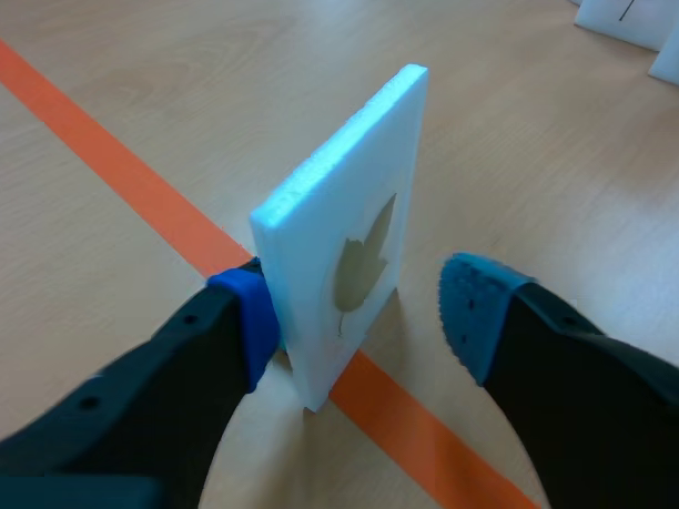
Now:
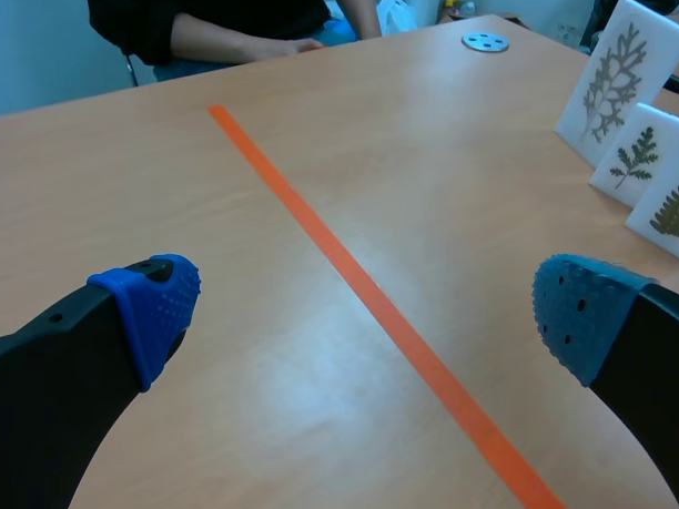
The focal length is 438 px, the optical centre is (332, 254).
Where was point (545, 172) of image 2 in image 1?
[509, 17]
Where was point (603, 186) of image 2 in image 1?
[598, 24]
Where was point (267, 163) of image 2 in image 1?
[39, 79]
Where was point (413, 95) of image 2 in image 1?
out of view
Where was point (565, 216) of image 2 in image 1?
[560, 77]
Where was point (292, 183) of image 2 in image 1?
[87, 106]
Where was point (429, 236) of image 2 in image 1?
hidden
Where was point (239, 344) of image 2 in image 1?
out of view
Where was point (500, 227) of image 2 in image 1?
[468, 113]
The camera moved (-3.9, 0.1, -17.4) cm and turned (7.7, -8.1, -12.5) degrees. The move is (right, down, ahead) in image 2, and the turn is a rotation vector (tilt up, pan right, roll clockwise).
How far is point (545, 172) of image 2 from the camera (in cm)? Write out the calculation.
In image 1: (509, 17)
Lens distortion: small
Without the rotation = (509, 17) rotated by (-7.7, 8.1, 12.5) degrees = (616, 124)
Disparity in x = 616 − 545 = 71 px
Pixels from centre = 616 − 332 = 284 px
Depth = (focal length × move right − pixels from centre × move ahead) ÷ disparity = (438 × (-3.9) − 284 × (-17.4)) ÷ 71 = (-1708.2 − (-4941.6)) ÷ 71 = 3233.4 ÷ 71 = 45.5 cm
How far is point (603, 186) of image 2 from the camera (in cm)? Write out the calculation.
In image 1: (598, 24)
Lens distortion: small
Without the rotation = (598, 24) rotated by (-7.7, 8.1, 12.5) degrees = (715, 145)
Disparity in x = 715 − 603 = 112 px
Pixels from centre = 715 − 332 = 383 px
Depth = (focal length × move right − pixels from centre × move ahead) ÷ disparity = (438 × (-3.9) − 383 × (-17.4)) ÷ 112 = (-1708.2 − (-6664.2)) ÷ 112 = 4956 ÷ 112 = 44.2 cm
